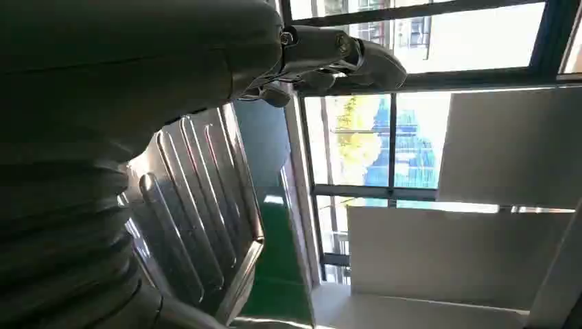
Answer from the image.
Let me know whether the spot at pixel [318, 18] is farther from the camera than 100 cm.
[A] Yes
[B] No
A
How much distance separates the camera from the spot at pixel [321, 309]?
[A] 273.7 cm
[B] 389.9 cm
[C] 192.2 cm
B
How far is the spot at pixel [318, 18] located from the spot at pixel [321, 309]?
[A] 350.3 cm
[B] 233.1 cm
A
